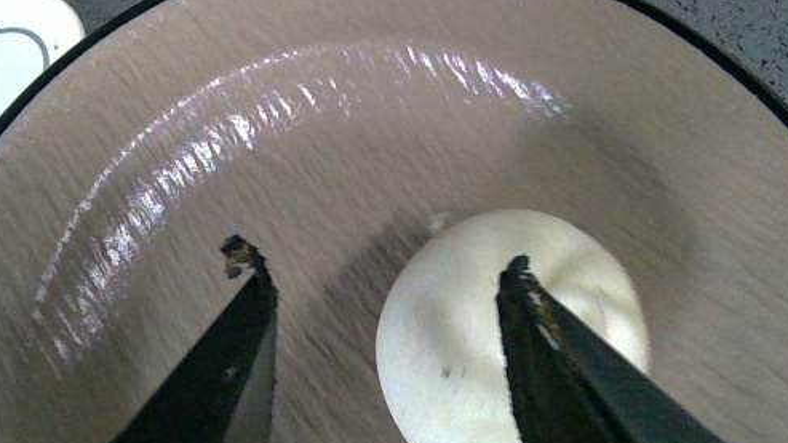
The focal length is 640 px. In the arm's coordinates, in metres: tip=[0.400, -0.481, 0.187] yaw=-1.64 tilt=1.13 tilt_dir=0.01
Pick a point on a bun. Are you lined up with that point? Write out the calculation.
Bun: at (453, 378)
Going straight down, the gripper lands at: (392, 367)
Offset right in the picture ≈ 0.012 m
Offset up in the picture ≈ -0.004 m
Picture right, in the arm's axes = (cos(yaw), sin(yaw)) = (cos(-1.64), sin(-1.64)) = (-0.069, -0.998)
Picture up, in the arm's axes = (-sin(yaw), cos(yaw)) = (0.998, -0.069)
Move = offset right × picture right + offset up × picture up = 0.012 × (-0.069, -0.998) + (-0.004) × (0.998, -0.069) = (-0.005, -0.012) m
Goal = tip + move = (0.400, -0.481) + (-0.005, -0.012) = (0.395, -0.493) m
Distance to move = √((-0.005)² + (-0.012)²) = 0.013 m
Lined up (within 0.02 m)? 0.013 < 0.02, so yes
